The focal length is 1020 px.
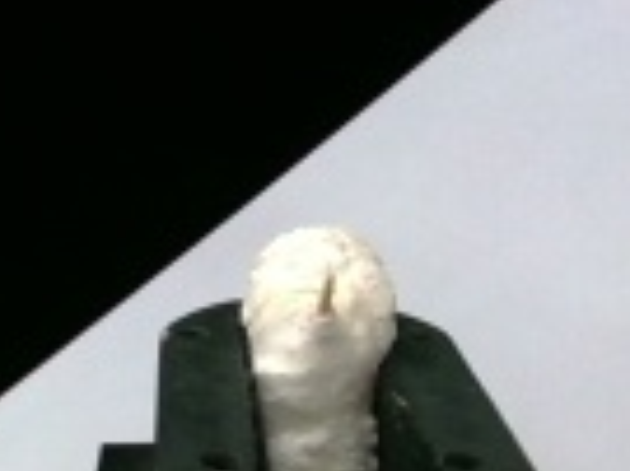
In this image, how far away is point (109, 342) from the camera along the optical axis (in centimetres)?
45.8

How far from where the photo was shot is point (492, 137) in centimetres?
42.8

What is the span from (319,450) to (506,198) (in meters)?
0.30

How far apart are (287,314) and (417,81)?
0.44 m

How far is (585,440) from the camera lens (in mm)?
258

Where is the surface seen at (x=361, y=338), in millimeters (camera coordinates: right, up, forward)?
(4, -10, 97)

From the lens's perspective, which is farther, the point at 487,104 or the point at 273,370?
the point at 487,104

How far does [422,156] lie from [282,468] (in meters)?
0.36

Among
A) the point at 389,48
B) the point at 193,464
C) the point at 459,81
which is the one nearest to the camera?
the point at 193,464

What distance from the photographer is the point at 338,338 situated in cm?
9.6

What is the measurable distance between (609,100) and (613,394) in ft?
0.54

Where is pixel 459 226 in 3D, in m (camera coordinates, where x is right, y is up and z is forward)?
(0.052, 0.003, 0.384)

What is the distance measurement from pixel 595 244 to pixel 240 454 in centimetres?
26.4

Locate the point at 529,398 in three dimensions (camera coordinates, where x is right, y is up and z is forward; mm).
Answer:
(58, -45, 283)

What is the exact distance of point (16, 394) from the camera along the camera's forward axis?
0.46 metres

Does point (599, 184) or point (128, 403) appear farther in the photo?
point (128, 403)

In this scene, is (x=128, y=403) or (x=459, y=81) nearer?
(x=128, y=403)

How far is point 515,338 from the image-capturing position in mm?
309

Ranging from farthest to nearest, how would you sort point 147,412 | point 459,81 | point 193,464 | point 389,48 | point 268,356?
point 389,48, point 459,81, point 147,412, point 268,356, point 193,464

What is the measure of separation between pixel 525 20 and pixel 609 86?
116 millimetres

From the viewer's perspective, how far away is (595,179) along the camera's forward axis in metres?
0.36

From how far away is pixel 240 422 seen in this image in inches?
3.35

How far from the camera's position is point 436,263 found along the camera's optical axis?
36.9cm
